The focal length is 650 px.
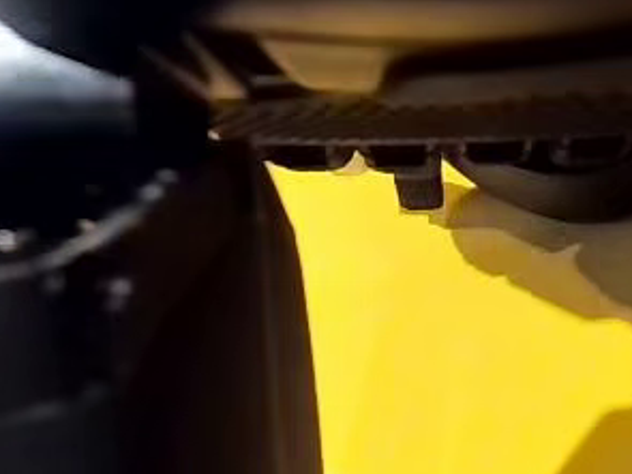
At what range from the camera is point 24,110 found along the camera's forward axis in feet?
0.19

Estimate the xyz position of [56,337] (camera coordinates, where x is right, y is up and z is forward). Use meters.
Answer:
(-0.017, -0.007, 0.046)

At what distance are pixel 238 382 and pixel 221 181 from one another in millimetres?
18

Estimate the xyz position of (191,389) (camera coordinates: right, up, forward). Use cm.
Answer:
(-1.0, -1.2, 5.2)

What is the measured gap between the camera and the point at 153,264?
5.1 centimetres

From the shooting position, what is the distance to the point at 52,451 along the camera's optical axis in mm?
46

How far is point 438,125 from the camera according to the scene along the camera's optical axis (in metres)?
0.07

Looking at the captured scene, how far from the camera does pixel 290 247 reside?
0.07 m

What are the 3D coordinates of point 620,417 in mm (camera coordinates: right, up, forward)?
(59, -35, 117)

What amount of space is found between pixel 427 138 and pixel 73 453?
1.80 inches

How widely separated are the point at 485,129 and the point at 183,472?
44 mm

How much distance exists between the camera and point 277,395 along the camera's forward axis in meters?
0.06

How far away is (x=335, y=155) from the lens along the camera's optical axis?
0.301ft

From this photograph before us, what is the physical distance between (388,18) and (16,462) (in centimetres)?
4.3

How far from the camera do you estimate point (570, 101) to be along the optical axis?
0.06 m

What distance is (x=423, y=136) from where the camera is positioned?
70 mm
